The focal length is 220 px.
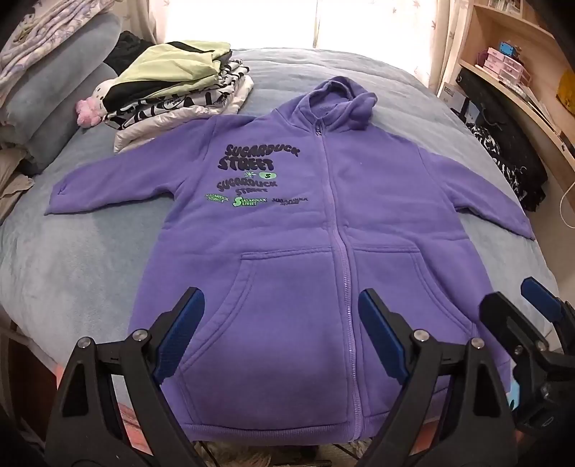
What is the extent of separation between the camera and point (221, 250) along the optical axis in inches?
10.93

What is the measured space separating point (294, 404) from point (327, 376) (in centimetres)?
4.4

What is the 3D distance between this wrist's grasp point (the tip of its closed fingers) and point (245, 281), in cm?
13.0

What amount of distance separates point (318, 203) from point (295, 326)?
0.635ft

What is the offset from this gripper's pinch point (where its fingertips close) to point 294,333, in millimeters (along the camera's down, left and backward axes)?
(75, -14, -86)

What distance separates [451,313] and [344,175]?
0.968 feet

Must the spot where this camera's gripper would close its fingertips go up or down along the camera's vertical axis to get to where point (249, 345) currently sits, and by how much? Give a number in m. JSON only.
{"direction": "down", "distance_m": 0.084}

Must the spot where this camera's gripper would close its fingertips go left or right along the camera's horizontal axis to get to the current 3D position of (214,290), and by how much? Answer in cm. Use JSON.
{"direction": "left", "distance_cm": 7.7}

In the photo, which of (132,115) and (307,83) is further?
(307,83)

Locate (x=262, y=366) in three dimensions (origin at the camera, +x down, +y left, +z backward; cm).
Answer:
(13.7, 1.9, -19.1)

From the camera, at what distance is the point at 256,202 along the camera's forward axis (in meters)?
0.335

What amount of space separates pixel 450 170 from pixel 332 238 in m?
0.420

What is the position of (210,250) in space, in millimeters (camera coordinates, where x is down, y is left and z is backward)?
(28, 92, -275)

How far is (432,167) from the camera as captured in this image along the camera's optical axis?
442mm

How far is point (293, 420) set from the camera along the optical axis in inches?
6.18

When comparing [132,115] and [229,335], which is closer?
[229,335]

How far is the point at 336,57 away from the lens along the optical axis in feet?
3.386

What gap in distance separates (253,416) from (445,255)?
344 mm

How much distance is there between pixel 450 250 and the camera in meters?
0.292

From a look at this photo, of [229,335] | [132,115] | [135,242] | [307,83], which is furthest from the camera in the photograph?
[307,83]

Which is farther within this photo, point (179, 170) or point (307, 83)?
point (307, 83)

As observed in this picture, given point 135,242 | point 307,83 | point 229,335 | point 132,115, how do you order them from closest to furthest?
point 229,335, point 135,242, point 132,115, point 307,83

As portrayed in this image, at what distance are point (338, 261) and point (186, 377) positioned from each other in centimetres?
22.5

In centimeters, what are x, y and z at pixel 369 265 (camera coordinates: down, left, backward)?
(4.8, -11.5, -27.6)

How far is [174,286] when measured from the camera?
0.239 metres

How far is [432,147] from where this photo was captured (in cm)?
52.3

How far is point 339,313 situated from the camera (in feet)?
0.757
